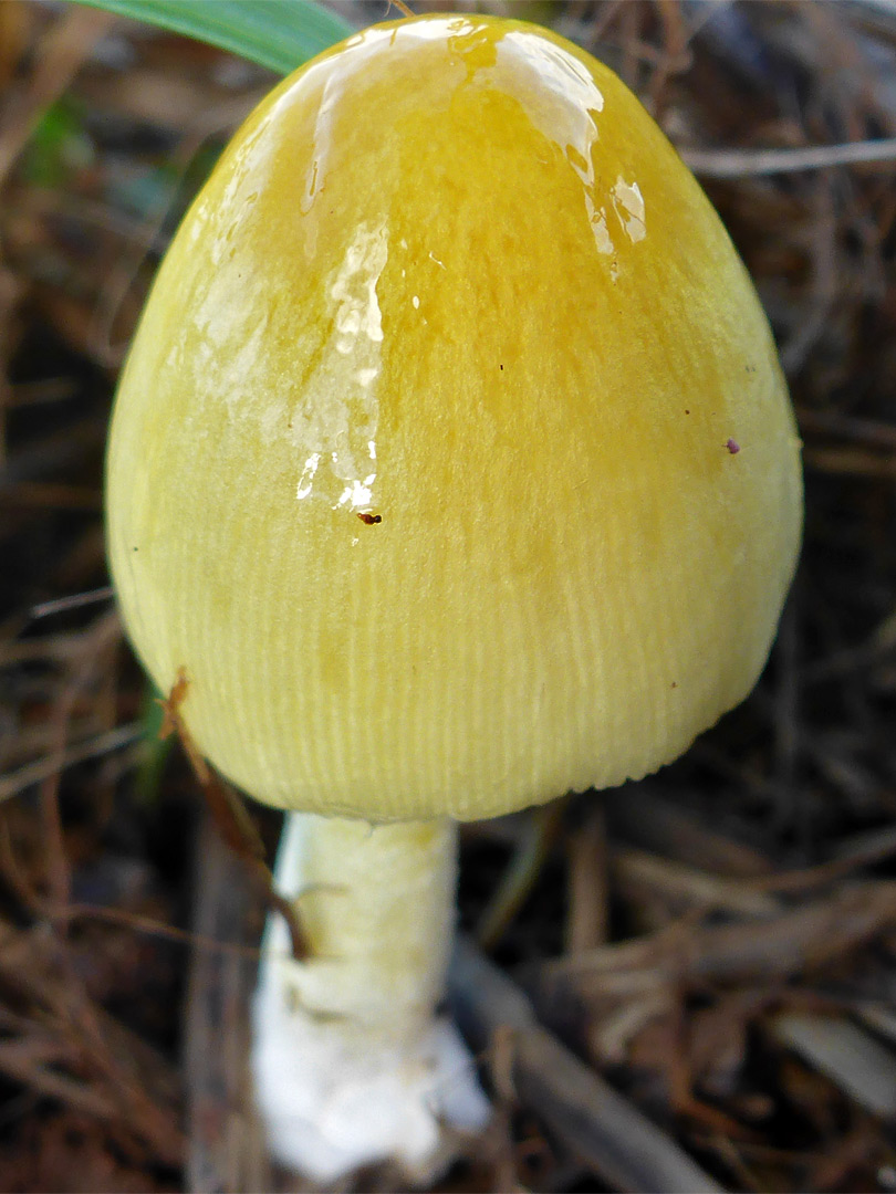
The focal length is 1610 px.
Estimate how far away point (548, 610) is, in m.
0.062
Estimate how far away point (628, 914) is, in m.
0.095
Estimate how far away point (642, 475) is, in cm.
6.2
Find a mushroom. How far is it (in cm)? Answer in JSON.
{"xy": [443, 509], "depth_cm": 6.0}
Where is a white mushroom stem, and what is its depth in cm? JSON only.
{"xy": [363, 1003], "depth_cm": 8.2}
